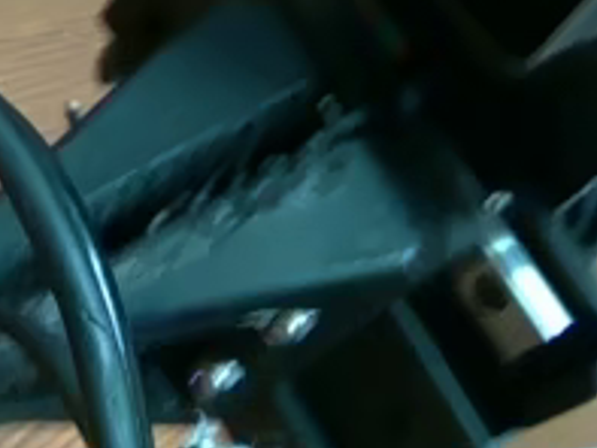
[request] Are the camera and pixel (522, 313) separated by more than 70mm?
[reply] yep
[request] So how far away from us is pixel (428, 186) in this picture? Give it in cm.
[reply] Estimated at 14.3cm.
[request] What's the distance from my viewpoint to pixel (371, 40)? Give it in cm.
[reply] 15.3cm or so.
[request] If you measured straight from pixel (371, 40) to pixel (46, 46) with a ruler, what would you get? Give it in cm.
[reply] Roughly 72.6cm in a straight line.
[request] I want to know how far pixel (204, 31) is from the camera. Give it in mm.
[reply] Estimated at 139mm.
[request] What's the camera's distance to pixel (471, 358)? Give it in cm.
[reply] Somewhere near 16.1cm.
